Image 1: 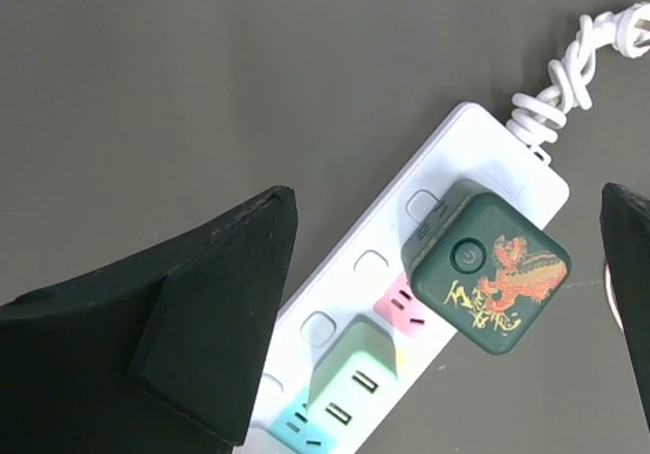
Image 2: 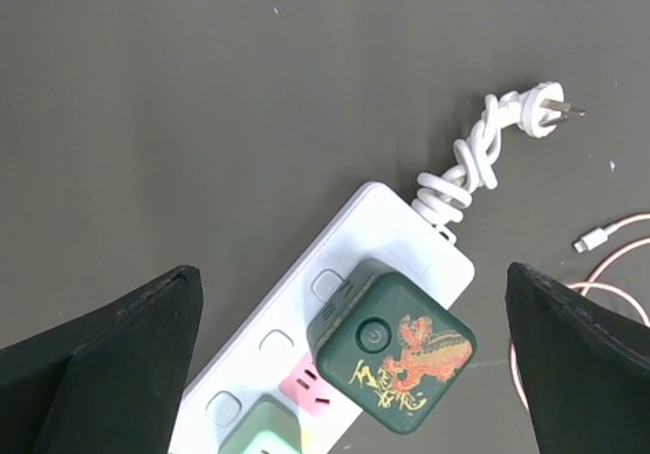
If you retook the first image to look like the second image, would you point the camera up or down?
up
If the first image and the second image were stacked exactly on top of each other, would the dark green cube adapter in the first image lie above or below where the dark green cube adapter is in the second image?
above
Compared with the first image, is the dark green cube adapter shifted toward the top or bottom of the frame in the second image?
bottom
